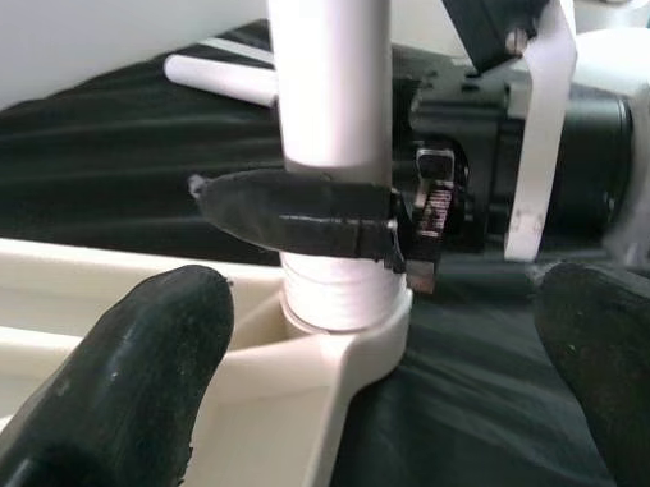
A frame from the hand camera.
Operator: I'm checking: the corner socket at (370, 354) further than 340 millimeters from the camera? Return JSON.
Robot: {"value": false}
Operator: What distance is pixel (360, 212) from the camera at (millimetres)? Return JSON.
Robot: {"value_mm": 152}
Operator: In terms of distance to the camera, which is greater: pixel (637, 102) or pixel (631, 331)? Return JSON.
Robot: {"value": "pixel (637, 102)"}
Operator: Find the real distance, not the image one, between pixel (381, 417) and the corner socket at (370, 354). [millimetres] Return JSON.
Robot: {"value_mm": 28}
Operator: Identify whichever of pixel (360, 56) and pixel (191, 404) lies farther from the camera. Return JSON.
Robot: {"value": "pixel (360, 56)"}
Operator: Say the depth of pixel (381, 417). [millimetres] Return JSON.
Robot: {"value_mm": 217}
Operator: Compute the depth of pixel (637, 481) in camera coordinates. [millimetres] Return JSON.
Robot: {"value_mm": 68}
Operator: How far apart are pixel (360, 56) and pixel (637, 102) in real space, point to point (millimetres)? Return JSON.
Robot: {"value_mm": 84}
